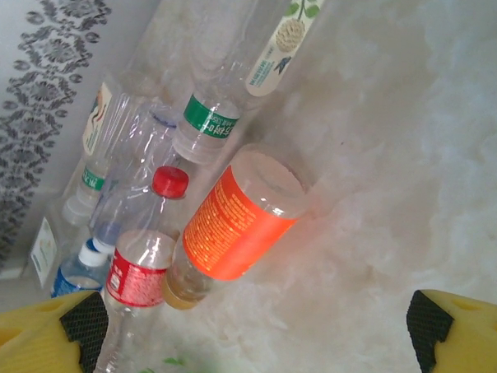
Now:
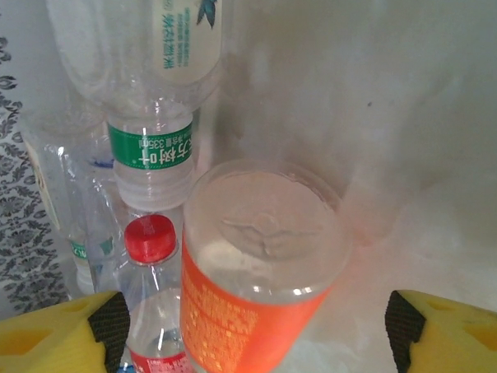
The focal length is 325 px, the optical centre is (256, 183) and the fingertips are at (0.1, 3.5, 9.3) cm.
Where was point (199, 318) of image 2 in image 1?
[215, 217]
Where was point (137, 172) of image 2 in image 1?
[194, 131]
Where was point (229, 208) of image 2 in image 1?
[257, 165]
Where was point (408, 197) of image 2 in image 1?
[344, 196]
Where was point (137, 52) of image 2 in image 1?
[240, 69]
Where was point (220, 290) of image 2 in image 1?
[244, 196]
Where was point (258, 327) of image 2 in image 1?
[251, 226]
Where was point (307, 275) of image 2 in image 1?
[285, 206]
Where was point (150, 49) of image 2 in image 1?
[249, 72]
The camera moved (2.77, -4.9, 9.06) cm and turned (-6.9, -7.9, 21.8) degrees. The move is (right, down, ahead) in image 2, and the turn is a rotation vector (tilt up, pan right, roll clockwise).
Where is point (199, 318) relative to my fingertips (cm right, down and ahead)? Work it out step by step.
In image 1: (215, 217)
Lens distortion: small
Corrected for the turn = (215, 217) rotated by (6.9, 7.9, -21.8) degrees = (267, 183)
Disparity in y = 183 - 318 = -135 px
Pixels from centre = 183 - 183 = 0 px
Depth = (focal length × move down - pixels from centre × move ahead) / disparity = (325 × (-4.9) - 0 × 9.06) / (-135) = (-1592.5 - 0) / (-135) = -1592.5 / (-135) = 11.8 cm
Right of the camera = (x - centre x) × depth / focal length = (199 - 256) × 11.8 / 325 = -2.1 cm
Down from the camera = (y - centre y) × depth / focal length = (318 - 183) × 11.8 / 325 = 4.9 cm
From the fingertips = (right, down, depth) - fingertips = (-2.1, 4.9, 11.8) - (0.1, 3.5, 9.3) = (-2.2, 1.4, 2.5) cm
If I closed now, would that point be between the fingertips? no
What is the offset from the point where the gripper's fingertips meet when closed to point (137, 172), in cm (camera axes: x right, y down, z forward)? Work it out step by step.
In image 1: (194, 131)
Lens distortion: small
Corrected for the turn = (194, 131) rotated by (6.9, 7.9, -21.8) degrees = (215, 111)
Disparity in x = 215 - 137 = 78 px
Pixels from centre = 215 - 256 = -41 px
Depth = (focal length × move right - pixels from centre × move ahead) / disparity = (325 × 2.77 - (-41) × 9.06) / 78 = (900.25 - (-371.46)) / 78 = 1271.71 / 78 = 16.3 cm
Right of the camera = (x - centre x) × depth / focal length = (137 - 256) × 16.3 / 325 = -6.0 cm
Down from the camera = (y - centre y) × depth / focal length = (172 - 183) × 16.3 / 325 = -0.6 cm
From the fingertips = (right, down, depth) - fingertips = (-6.0, -0.6, 16.3) - (0.1, 3.5, 9.3) = (-6.1, -4.1, 7.0) cm
If I closed now, would that point be between the fingertips? no
